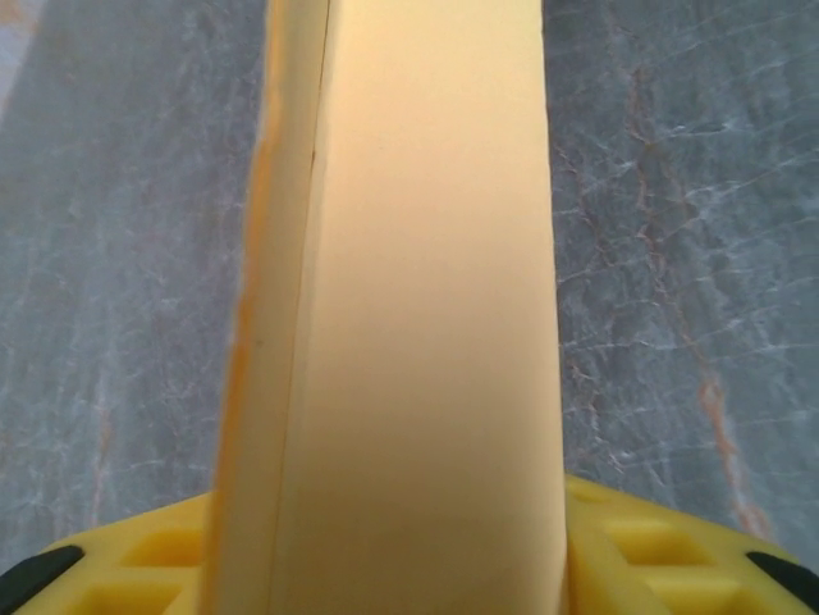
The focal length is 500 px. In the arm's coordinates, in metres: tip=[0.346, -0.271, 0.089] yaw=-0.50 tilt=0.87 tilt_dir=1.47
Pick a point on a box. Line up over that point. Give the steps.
Box: pixel (422, 320)
Spot straight below the gripper: (515, 488)
Gap right in the image: about 0.021 m (measured parallel to the ground, though from here the point appears left of the landing spot)
Gap up in the image: about 0.020 m
Image right, in the arm's axes = (cos(yaw), sin(yaw)) = (cos(-0.50), sin(-0.50)) = (0.878, -0.479)
Image up, in the arm's axes = (-sin(yaw), cos(yaw)) = (0.479, 0.878)
Move = gap right * image right + gap up * image up = 0.021 * (0.878, -0.479) + 0.020 * (0.479, 0.878) = (0.028, 0.008) m
Target = tip + move = (0.346, -0.271) + (0.028, 0.008) = (0.374, -0.263) m
Length of the move = sqrt(0.028^2 + 0.008^2) = 0.029 m
Lined up before the move (within 0.02 m)? 0.029 >= 0.02, so no
